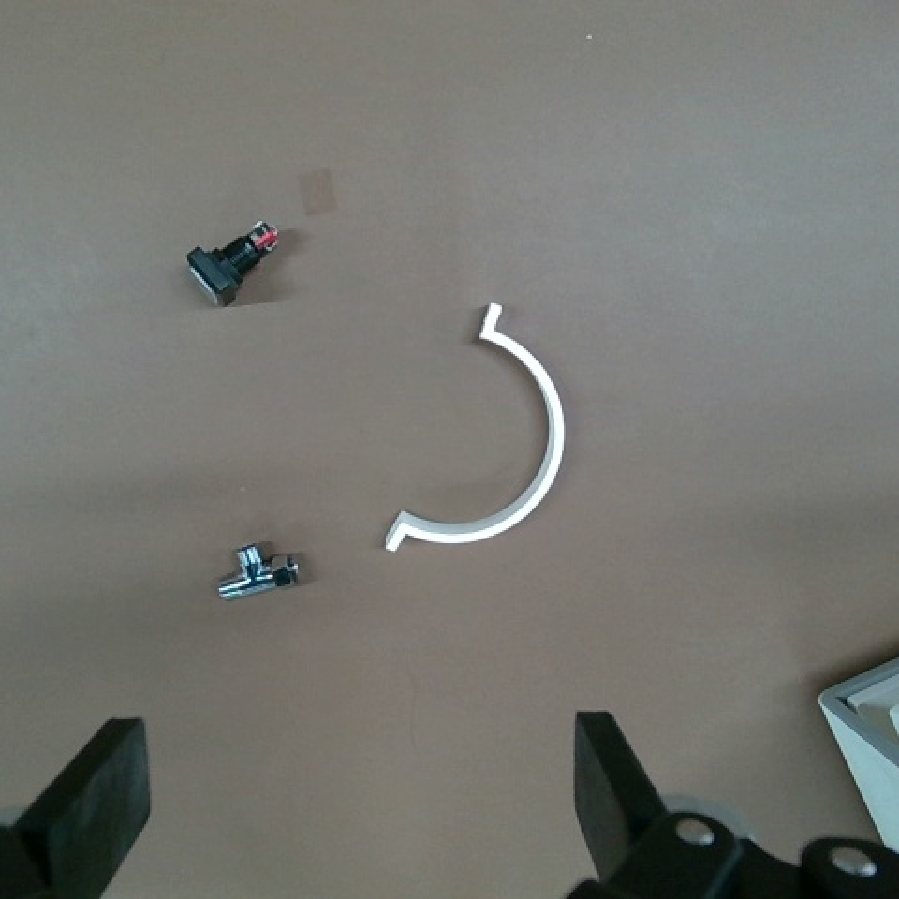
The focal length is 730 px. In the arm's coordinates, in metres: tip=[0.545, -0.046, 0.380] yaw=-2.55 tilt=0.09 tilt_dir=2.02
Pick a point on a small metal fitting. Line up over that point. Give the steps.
Small metal fitting: at (257, 575)
Spot straight below the gripper: (403, 450)
Gap right in the picture ≈ -0.110 m
Gap up in the picture ≈ -0.091 m
Picture right, in the arm's axes = (cos(yaw), sin(yaw)) = (cos(-2.55), sin(-2.55)) = (-0.830, -0.558)
Picture up, in the arm's axes = (-sin(yaw), cos(yaw)) = (0.558, -0.830)
Move = gap right · picture right + gap up · picture up = -0.110 · (-0.830, -0.558) + (-0.091) · (0.558, -0.830) = (0.041, 0.137) m
New position = tip + move = (0.545, -0.046) + (0.041, 0.137) = (0.586, 0.091) m
Length of the move = √(0.041² + 0.137²) = 0.143 m
Already lined up (within 0.02 m)? 0.143 ≥ 0.02, so no
